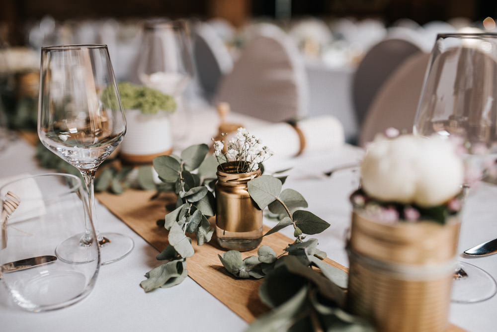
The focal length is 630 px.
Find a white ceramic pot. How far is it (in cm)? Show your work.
Position in the image: (146, 136)
Edges: (127, 161), (164, 112)
Apparent size = sqrt((164 - 127)**2 + (161 - 112)**2) = 61 px
Physical size ~ 8.6 cm
Depth = focal length * physical size / apparent size = 630 * 8.6 / 61 = 88.8 cm
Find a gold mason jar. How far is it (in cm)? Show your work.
Position in the image: (237, 210)
Edges: (230, 161), (242, 250)
Apparent size = sqrt((242 - 230)**2 + (250 - 161)**2) = 90 px
Physical size ~ 9.2 cm
Depth = focal length * physical size / apparent size = 630 * 9.2 / 90 = 64.4 cm
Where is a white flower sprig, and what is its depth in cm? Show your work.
Position in the image: (242, 151)
Edges: (213, 147), (272, 155)
Apparent size = sqrt((272 - 213)**2 + (155 - 147)**2) = 60 px
Physical size ~ 6.1 cm
Depth = focal length * physical size / apparent size = 630 * 6.1 / 60 = 64.0 cm
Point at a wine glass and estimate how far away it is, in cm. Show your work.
Position in the image: (82, 122)
Edges: (69, 46), (108, 262)
Apparent size = sqrt((108 - 69)**2 + (262 - 46)**2) = 219 px
Physical size ~ 22.6 cm
Depth = focal length * physical size / apparent size = 630 * 22.6 / 219 = 65.0 cm
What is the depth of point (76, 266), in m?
0.576
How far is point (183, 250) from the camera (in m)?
0.622
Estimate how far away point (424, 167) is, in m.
0.483
